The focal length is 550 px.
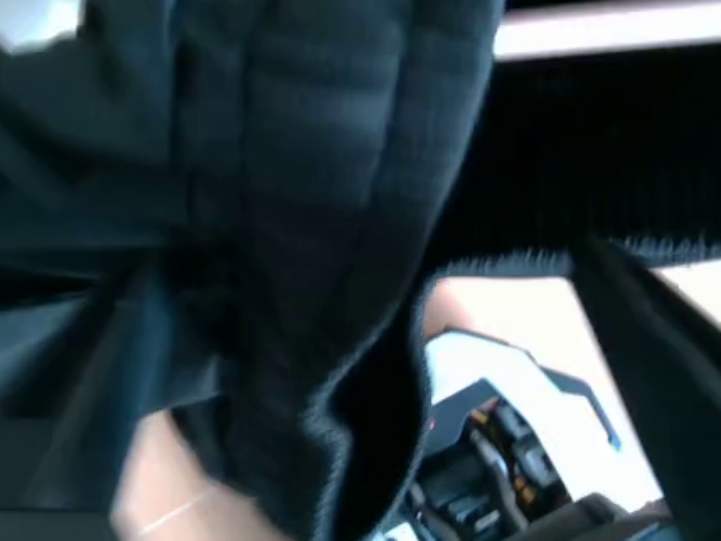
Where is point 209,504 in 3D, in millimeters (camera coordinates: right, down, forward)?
(-331, 513, 1181)

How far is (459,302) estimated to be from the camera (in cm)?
128.1

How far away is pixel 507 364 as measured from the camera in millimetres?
1010

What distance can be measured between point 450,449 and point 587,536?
620 millimetres

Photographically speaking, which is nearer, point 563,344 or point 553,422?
point 553,422

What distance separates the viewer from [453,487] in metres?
1.006

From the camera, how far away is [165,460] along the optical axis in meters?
1.197

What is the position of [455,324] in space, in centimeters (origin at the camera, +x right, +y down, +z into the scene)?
(21.6, 12.4, 126.7)

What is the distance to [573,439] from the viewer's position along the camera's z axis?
1007 millimetres

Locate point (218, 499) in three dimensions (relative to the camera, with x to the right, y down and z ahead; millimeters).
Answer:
(-312, 501, 1180)

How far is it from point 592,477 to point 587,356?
348mm

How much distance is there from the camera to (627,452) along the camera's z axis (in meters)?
1.025

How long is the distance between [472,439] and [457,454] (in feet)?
0.151

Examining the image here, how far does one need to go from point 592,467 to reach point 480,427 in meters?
0.207

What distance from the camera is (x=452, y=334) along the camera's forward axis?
1016 millimetres

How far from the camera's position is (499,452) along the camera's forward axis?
3.472ft

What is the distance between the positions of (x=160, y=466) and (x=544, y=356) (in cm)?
90.2

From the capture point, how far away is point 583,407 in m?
1.027

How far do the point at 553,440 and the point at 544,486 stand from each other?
0.406ft
